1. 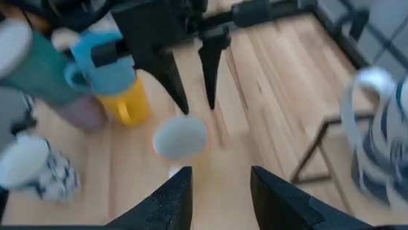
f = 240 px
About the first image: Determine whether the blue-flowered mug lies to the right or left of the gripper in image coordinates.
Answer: Right
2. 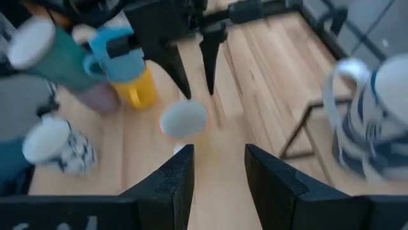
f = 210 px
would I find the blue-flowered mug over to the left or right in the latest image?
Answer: Right
